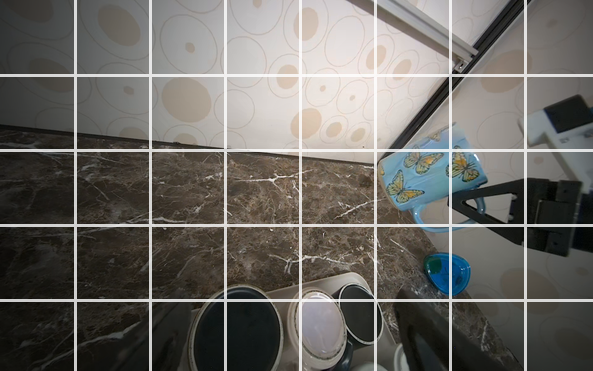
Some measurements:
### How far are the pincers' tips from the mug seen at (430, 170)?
0.260 m.

